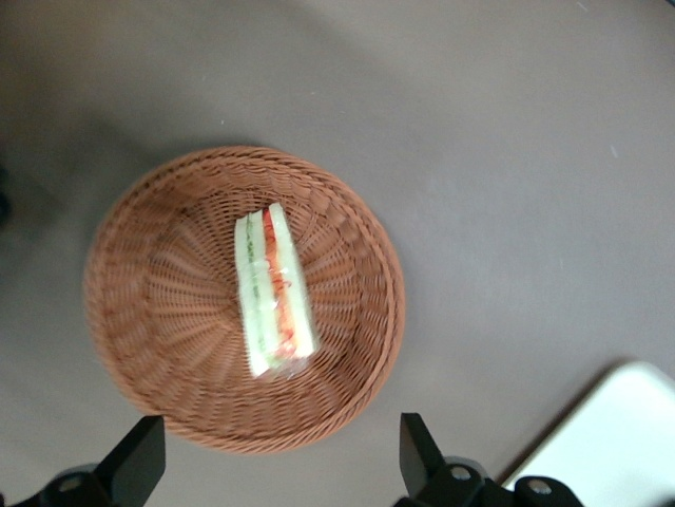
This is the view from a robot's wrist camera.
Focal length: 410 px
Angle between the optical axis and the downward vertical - 11 degrees
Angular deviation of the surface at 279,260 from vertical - 46 degrees
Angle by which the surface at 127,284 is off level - 57 degrees
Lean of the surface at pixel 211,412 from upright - 34 degrees
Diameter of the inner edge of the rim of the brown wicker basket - 10.9 inches
